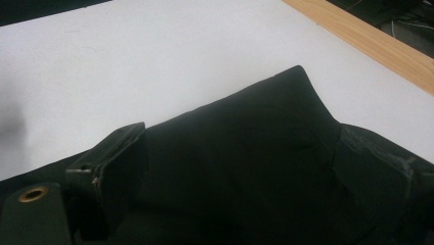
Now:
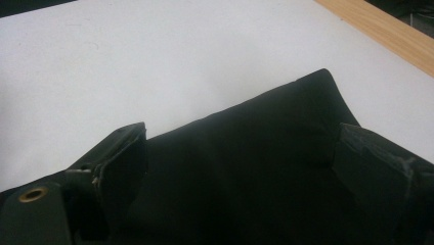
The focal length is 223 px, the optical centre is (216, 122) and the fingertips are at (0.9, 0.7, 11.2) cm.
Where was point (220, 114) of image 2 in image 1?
[208, 107]
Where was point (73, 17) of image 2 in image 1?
[71, 25]
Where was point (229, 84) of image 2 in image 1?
[216, 80]
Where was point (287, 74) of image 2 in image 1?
[266, 70]
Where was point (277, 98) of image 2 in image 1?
[258, 91]
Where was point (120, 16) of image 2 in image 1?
[115, 23]
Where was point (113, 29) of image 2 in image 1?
[108, 34]
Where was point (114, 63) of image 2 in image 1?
[110, 65]
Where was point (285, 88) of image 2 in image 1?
[265, 82]
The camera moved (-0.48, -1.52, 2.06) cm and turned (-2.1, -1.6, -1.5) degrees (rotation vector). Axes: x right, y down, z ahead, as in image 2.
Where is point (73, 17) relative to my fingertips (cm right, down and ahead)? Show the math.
In image 1: (71, 25)
Lens distortion: small
Corrected for the turn = (71, 25) rotated by (2.1, 1.6, 1.5) degrees = (80, 13)
Disparity in x = 80 - 73 = 7 px, too small to triangulate
Estimated depth ≈ 25.7 cm
Right of the camera ≈ -16.7 cm
Down from the camera ≈ -12.2 cm
Offset = (right, down, depth) - fingertips = (-16.7, -12.2, 25.7) - (0.9, 0.7, 11.2) = (-17.6, -12.9, 14.5) cm
Would the fingertips close on that exact spot? no
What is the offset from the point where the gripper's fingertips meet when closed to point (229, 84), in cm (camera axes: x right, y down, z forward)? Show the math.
In image 1: (216, 80)
Lens distortion: small
Corrected for the turn = (216, 80) rotated by (2.1, 1.6, 1.5) degrees = (223, 72)
Disparity in y = 72 - 84 = -12 px
Pixels from centre = 72 - 122 = -50 px
Depth = (focal length · move down - pixels from centre · move ahead) / disparity = (223 · (-1.52) - (-50) · 2.06) / (-12) = (-338.96 - (-103)) / (-12) = -235.96 / (-12) = 19.7 cm
Right of the camera = (x - centre x) · depth / focal length = (229 - 216) · 19.7 / 223 = 1.1 cm
Down from the camera = (y - centre y) · depth / focal length = (84 - 122) · 19.7 / 223 = -3.4 cm
Offset = (right, down, depth) - fingertips = (1.1, -3.4, 19.7) - (0.9, 0.7, 11.2) = (0.2, -4.1, 8.5) cm
Would the fingertips close on that exact spot? no
